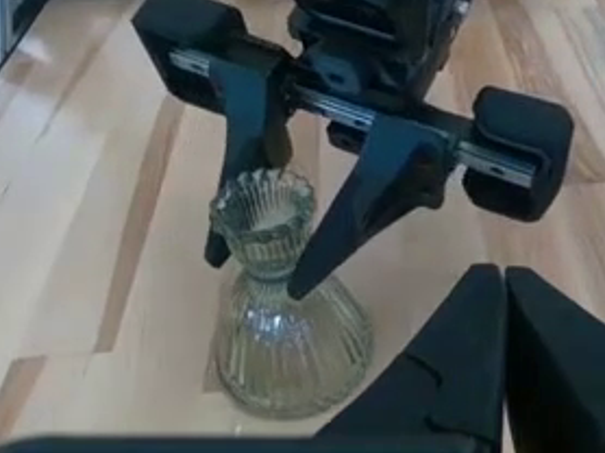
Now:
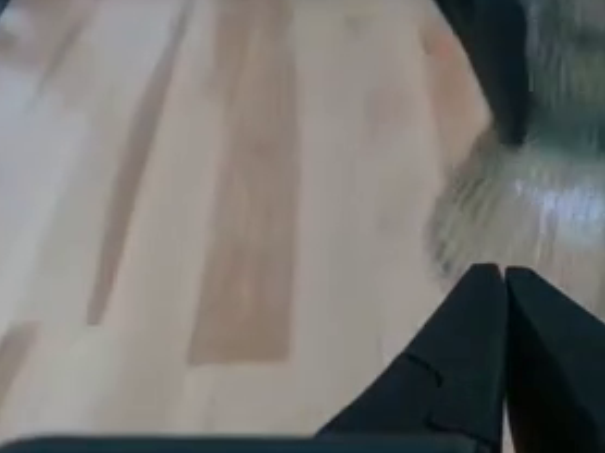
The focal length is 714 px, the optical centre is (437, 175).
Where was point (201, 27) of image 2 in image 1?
hidden
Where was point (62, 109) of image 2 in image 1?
[77, 132]
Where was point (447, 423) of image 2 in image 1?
on the gripper
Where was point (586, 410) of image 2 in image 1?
on the gripper
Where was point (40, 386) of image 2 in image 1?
[46, 419]
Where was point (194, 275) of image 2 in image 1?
[209, 295]
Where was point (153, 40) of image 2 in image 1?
hidden
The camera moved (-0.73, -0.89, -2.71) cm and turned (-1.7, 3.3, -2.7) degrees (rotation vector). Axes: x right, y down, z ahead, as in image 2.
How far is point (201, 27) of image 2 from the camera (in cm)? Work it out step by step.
Match in image 1: hidden, so can't triangulate
Depth ≈ 54.3 cm
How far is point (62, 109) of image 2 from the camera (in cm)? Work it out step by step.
Match in image 1: (77, 132)
Lens distortion: small
Without the rotation = (77, 132) rotated by (1.7, -3.3, 2.7) degrees = (26, 90)
Parallax in x = 26 − 62 = -36 px
Pixels from centre = 26 − 437 = -411 px
Depth = (focal length × move right − pixels from centre × move ahead) ÷ parallax = (714 × (-0.73) − (-411) × (-2.71)) ÷ (-36) = (-521.22 − 1113.81) ÷ (-36) = -1635.03 ÷ (-36) = 45.4 cm
